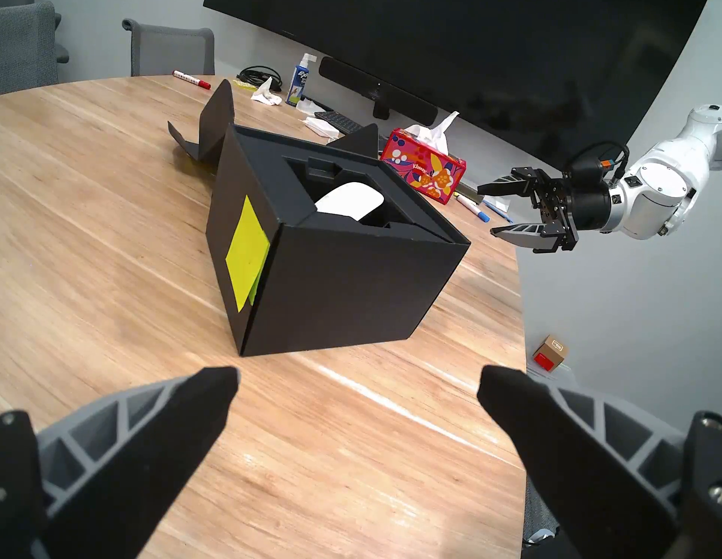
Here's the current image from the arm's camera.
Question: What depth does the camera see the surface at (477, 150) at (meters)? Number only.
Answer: 1.36

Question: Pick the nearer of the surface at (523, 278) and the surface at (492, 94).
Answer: surface at (492, 94)

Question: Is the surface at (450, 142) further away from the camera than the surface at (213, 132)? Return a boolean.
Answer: True

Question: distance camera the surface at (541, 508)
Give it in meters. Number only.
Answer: 1.22

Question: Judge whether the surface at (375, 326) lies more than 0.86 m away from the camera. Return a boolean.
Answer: False

